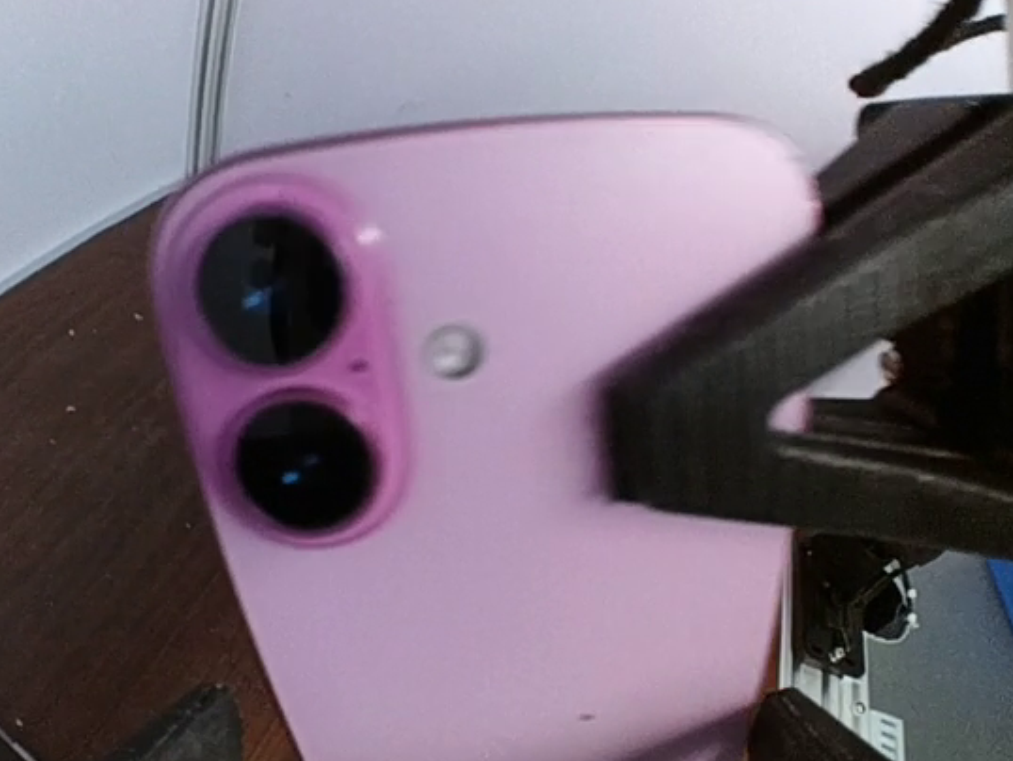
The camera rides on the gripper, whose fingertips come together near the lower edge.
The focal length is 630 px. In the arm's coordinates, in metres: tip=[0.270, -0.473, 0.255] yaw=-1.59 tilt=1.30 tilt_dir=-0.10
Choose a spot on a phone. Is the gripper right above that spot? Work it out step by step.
Phone: at (505, 650)
Where the gripper would land: (497, 734)
Offset right in the image: about -0.006 m
Offset up in the image: about 0.002 m
Image right, in the arm's axes = (cos(yaw), sin(yaw)) = (cos(-1.59), sin(-1.59)) = (-0.019, -1.000)
Image up, in the arm's axes = (-sin(yaw), cos(yaw)) = (1.000, -0.019)
Move = offset right * image right + offset up * image up = -0.006 * (-0.019, -1.000) + 0.002 * (1.000, -0.019) = (0.002, 0.006) m
Goal = tip + move = (0.270, -0.473) + (0.002, 0.006) = (0.272, -0.467) m
Distance to move = sqrt(0.002^2 + 0.006^2) = 0.006 m
Lined up (within 0.02 m)? 0.006 < 0.02, so yes
